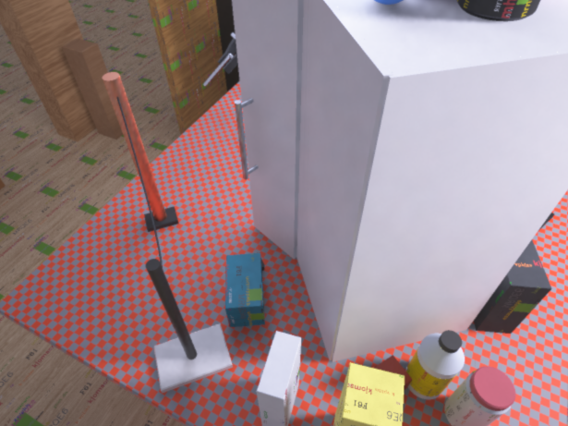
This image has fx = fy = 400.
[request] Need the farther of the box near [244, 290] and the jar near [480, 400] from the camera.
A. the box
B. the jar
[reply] A.
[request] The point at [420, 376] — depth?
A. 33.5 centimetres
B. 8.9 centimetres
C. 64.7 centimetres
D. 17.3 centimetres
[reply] C.
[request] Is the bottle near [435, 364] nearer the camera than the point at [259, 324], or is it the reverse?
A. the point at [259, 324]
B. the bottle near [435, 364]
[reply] B.
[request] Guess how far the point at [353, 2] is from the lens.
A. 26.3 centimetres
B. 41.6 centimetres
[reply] B.
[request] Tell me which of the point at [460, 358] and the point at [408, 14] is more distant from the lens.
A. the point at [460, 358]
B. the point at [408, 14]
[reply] A.
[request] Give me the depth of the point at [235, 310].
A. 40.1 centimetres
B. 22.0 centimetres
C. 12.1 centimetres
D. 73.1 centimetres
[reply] D.
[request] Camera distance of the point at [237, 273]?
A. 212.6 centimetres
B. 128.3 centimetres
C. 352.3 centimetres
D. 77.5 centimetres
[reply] D.
